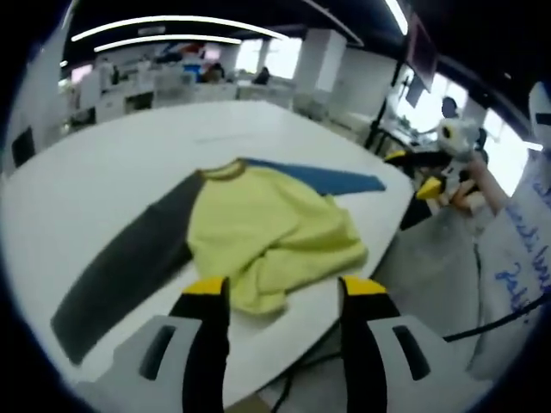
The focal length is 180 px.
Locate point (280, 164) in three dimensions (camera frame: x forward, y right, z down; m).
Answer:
(0.488, -0.007, -0.099)

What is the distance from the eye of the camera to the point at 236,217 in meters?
0.306

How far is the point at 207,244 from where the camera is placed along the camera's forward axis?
0.798ft

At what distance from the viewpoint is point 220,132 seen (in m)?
0.596

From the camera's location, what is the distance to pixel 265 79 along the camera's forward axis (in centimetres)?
282.4

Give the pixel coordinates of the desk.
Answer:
[103,181]

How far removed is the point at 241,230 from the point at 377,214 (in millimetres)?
338

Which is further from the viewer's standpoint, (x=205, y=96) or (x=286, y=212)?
(x=205, y=96)

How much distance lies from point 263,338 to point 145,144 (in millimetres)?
602

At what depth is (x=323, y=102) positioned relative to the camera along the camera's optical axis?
364.9cm

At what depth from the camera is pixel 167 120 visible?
2.051 ft

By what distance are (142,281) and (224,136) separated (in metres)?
0.521

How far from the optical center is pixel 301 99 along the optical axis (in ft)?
10.305

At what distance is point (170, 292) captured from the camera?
0.598 ft

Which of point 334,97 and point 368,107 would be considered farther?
point 334,97

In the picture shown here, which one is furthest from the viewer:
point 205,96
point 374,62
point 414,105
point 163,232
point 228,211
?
point 374,62

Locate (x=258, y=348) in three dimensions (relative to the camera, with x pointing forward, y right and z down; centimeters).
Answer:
(16.0, -2.8, 16.9)

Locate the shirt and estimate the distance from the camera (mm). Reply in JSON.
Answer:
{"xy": [259, 237], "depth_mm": 279}

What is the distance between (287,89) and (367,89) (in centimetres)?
275.0
